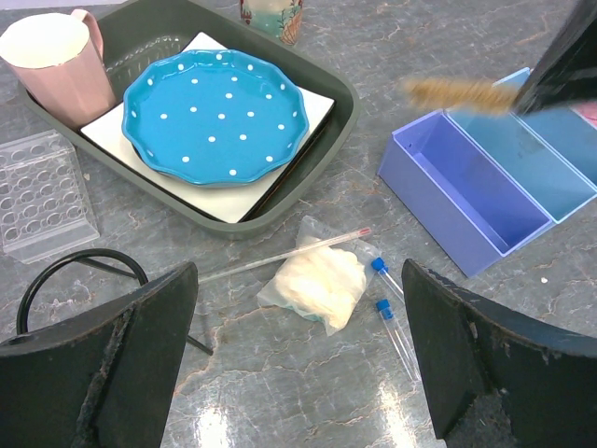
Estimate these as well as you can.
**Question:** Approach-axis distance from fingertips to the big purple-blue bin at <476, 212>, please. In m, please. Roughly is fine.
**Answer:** 0.21 meters

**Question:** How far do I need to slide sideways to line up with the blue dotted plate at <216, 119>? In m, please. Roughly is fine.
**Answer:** Left by 0.10 meters

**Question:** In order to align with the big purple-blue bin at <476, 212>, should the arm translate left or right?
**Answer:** Right

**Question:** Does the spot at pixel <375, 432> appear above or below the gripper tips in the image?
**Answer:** Below

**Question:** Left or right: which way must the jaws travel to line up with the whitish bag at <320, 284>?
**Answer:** Right

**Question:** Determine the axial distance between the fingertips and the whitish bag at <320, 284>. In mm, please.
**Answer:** 101 millimeters

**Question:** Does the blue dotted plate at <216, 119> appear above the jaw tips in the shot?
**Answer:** Yes

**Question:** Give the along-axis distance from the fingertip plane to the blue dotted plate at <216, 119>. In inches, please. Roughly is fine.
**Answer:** 11 inches

